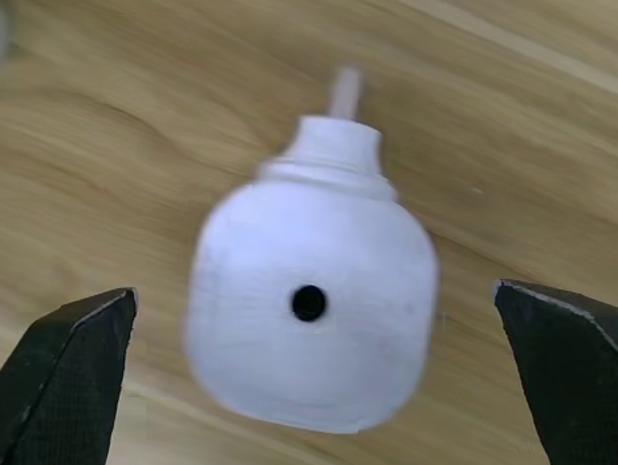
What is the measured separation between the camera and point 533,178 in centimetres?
16.2

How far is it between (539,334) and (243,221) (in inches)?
2.45

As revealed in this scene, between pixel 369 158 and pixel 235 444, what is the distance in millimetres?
93

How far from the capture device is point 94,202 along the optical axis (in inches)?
5.93

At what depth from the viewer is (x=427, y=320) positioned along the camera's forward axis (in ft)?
0.392

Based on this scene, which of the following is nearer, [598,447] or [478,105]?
[598,447]

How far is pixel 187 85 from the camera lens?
0.154m

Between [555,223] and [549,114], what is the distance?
33mm

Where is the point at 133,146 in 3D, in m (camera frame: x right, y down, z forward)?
(-0.053, -0.026, 0.152)

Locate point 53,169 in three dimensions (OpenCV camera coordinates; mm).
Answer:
(-77, -19, 150)

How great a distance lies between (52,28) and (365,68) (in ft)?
0.312

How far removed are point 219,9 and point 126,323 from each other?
4.08 inches

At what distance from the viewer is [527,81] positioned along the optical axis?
0.163 metres

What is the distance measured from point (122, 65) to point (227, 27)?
0.034 metres

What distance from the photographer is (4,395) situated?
6.0 centimetres

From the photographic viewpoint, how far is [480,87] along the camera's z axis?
6.35 inches

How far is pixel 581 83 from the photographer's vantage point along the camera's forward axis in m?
0.164

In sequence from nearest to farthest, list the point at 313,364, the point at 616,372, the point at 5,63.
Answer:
the point at 616,372
the point at 313,364
the point at 5,63

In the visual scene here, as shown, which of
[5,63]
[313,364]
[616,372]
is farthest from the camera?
[5,63]

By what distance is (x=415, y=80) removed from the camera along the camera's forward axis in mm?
159

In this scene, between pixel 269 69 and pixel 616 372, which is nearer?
pixel 616 372

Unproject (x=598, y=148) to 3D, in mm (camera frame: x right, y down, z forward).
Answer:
(89, -26, 164)

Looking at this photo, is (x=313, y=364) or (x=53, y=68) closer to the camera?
(x=313, y=364)
